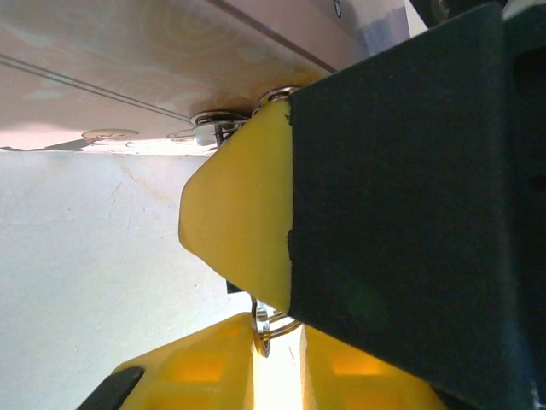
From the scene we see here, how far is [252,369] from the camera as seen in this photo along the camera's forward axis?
70mm

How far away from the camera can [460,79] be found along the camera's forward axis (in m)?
0.04

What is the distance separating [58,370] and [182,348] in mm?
56

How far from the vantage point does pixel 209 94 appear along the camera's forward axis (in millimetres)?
72

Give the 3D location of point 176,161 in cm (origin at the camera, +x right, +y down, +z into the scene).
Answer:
(-4.2, -1.9, 14.6)

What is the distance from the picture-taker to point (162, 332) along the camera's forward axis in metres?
0.13

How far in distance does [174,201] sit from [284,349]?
0.372 ft

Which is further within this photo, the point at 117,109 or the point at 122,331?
the point at 122,331

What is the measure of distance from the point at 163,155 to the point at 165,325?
0.07m

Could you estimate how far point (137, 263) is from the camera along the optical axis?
12.4 centimetres

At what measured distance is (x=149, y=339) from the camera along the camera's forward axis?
124 mm

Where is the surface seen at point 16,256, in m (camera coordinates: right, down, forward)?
(-0.072, 0.015, 0.093)

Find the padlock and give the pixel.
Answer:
[264, 329]

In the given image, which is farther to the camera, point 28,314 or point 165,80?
point 28,314

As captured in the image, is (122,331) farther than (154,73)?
Yes

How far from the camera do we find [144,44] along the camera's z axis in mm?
48

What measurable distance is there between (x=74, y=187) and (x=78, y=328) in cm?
4.5

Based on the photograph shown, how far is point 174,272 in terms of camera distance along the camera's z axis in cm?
13.8
